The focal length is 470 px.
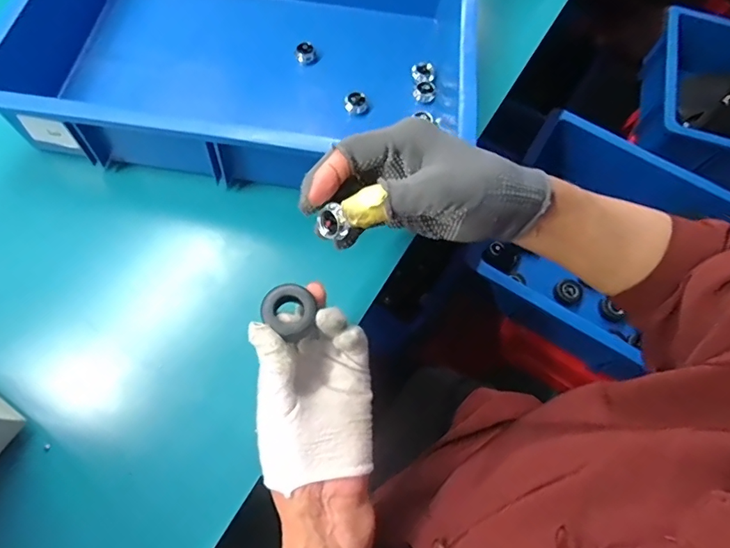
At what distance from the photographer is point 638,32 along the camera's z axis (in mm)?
1065

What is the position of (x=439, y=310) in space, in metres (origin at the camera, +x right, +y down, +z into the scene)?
(0.136, 0.066, 0.908)

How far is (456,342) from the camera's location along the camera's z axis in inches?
36.09

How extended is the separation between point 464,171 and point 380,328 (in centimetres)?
63.0

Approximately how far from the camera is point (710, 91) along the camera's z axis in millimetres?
928

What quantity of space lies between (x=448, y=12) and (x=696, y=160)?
1.654 ft

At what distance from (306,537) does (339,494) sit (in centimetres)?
3.4

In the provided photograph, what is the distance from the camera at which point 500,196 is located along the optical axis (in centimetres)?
32.1

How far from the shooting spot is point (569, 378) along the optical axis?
2.405ft

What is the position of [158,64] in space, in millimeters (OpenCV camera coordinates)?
(-235, -238, 506)

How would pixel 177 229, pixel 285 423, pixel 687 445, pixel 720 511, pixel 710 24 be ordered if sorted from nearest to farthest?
1. pixel 720 511
2. pixel 687 445
3. pixel 285 423
4. pixel 177 229
5. pixel 710 24

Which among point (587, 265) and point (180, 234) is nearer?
point (587, 265)

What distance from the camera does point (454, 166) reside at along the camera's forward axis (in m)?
0.32

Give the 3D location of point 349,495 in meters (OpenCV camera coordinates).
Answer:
(-0.012, 0.142, 0.316)

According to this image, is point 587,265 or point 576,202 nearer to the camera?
point 576,202

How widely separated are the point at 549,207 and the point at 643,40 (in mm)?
975

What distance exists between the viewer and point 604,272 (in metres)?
0.40

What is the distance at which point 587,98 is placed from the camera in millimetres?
1138

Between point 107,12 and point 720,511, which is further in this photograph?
point 107,12

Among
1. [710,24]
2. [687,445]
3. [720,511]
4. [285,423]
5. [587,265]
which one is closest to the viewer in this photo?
[720,511]

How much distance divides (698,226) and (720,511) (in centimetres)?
28.2

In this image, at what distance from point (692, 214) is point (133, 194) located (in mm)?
767

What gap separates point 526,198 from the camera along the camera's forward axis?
1.077 feet
